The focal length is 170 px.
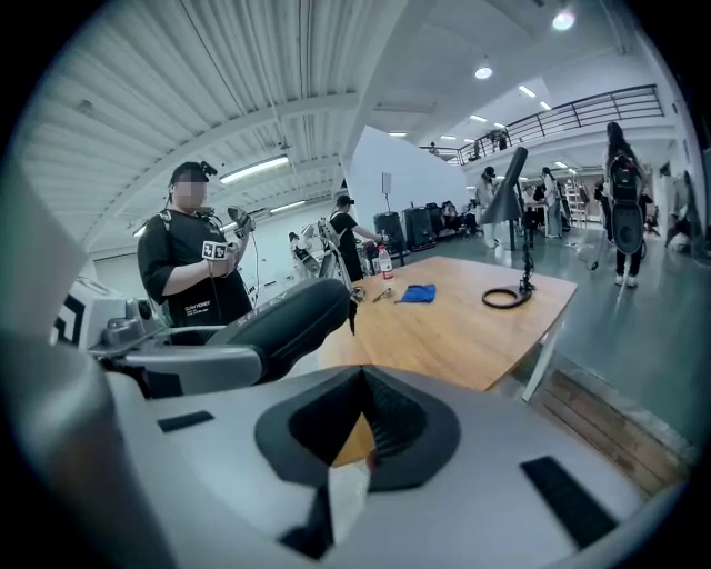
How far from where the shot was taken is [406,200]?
3.96 metres

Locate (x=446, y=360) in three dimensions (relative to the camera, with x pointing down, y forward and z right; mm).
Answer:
(192, 368, 216)

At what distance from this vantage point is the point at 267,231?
4.42 m

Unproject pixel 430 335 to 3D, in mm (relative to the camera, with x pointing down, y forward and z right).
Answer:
(157, 476, 218)

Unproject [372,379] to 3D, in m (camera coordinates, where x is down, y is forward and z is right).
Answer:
(0.056, 0.089, 0.008)

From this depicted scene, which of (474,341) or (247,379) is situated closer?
(247,379)

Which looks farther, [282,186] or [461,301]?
[282,186]

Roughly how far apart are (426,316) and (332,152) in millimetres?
3980

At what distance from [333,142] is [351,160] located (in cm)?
64.4

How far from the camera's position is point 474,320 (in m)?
0.47

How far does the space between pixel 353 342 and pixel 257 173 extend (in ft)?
14.03

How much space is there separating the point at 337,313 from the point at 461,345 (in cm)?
41.0

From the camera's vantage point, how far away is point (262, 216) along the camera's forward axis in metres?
4.33

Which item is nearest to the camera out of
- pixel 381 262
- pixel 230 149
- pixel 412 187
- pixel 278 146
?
pixel 381 262

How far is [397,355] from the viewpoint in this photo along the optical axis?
1.430 feet

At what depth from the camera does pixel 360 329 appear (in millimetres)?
602

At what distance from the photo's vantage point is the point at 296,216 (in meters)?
4.55

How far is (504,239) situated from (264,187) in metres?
5.80

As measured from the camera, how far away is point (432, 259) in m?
1.27

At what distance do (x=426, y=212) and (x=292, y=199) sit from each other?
3745 mm

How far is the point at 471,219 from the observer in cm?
393.4

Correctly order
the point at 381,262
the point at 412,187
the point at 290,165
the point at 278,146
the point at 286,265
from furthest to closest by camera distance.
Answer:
1. the point at 286,265
2. the point at 412,187
3. the point at 290,165
4. the point at 278,146
5. the point at 381,262

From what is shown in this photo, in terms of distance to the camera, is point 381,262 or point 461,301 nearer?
point 461,301
